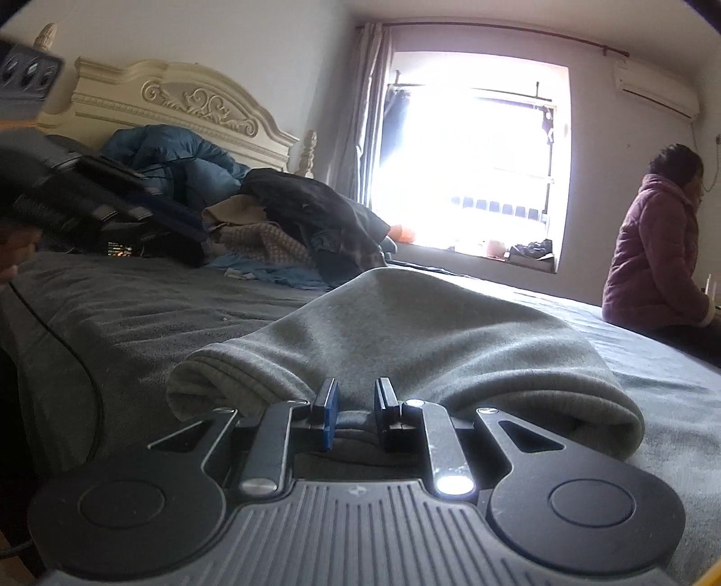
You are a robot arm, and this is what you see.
* **pixel x=323, y=98 range from camera:** 219.9 cm
* **pixel x=272, y=194 observed depth:** 82.7 cm
* **which farther pixel x=245, y=312 vs pixel x=507, y=190:** pixel x=507, y=190
* **lens-to-pixel x=403, y=37 distance:** 230.7 cm
